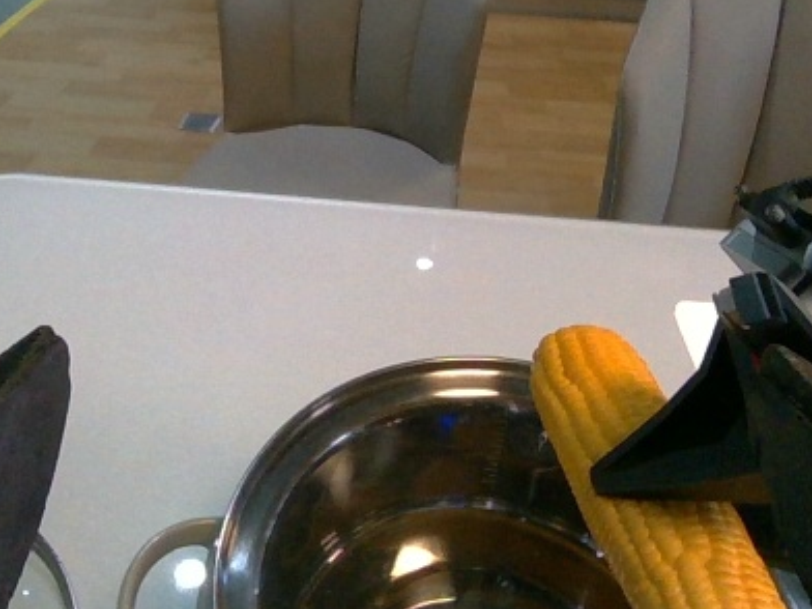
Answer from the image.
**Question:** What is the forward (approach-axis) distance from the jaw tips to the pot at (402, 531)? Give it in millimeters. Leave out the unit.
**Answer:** 191

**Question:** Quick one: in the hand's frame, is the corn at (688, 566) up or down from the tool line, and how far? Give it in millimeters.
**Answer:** 147 down

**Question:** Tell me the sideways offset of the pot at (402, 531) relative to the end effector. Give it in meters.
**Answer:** 0.028 to the right

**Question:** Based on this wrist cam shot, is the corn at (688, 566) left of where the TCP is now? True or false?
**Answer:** false

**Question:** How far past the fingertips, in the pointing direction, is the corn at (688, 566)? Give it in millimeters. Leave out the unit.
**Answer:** 76

